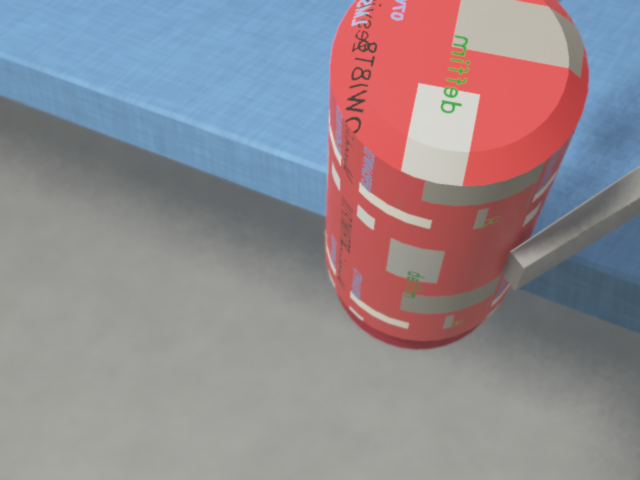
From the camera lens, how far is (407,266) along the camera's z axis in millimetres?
363

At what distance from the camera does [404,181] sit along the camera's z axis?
0.31 meters

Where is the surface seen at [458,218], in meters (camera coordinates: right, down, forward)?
(0.035, -0.005, 0.327)

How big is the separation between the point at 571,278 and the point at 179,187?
1.18m

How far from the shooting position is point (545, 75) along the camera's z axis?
313 millimetres

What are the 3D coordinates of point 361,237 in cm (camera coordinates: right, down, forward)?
(1.2, -0.1, 36.4)

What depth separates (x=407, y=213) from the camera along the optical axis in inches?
12.99

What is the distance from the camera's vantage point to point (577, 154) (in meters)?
0.59

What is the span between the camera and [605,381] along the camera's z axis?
1408mm

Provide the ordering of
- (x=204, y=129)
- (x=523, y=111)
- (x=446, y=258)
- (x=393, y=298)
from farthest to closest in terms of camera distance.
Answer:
(x=204, y=129)
(x=393, y=298)
(x=446, y=258)
(x=523, y=111)

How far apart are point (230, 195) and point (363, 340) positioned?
31.3cm

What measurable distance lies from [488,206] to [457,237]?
1.9 centimetres

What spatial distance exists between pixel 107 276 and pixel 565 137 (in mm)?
1290

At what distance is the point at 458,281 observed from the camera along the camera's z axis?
1.219 feet

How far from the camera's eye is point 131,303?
152.5 cm

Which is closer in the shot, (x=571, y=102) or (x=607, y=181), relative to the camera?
(x=571, y=102)

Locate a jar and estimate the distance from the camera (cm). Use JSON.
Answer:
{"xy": [443, 155], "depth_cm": 30.6}

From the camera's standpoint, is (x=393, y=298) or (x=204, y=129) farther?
(x=204, y=129)
